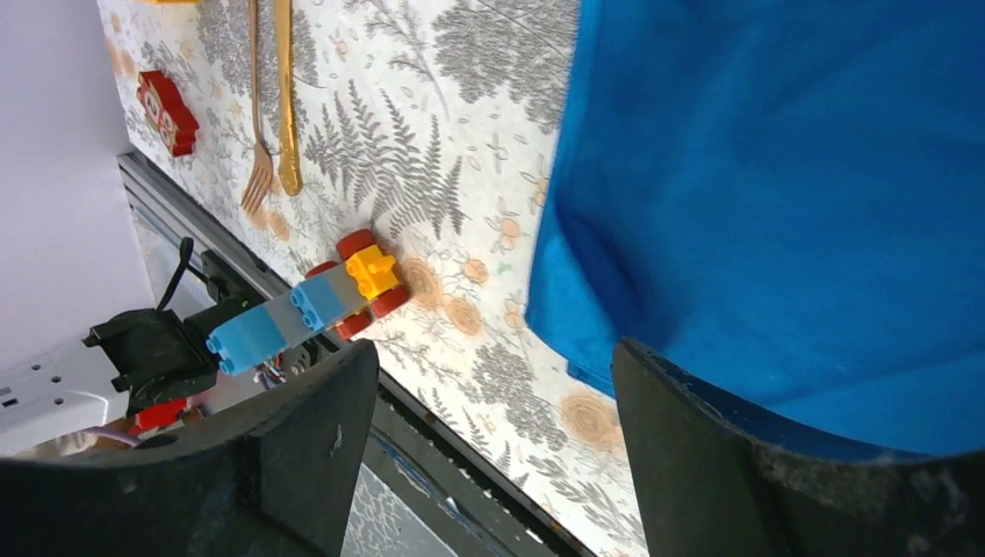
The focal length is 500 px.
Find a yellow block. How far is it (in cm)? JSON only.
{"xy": [367, 266], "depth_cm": 34.1}
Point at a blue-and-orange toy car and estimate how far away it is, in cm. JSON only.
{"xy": [346, 290], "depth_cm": 34.3}
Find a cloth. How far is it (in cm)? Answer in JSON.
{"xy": [761, 240], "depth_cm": 20.2}
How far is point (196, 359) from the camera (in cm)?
46.4
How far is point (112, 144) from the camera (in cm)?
62.2
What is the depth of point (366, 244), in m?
0.352
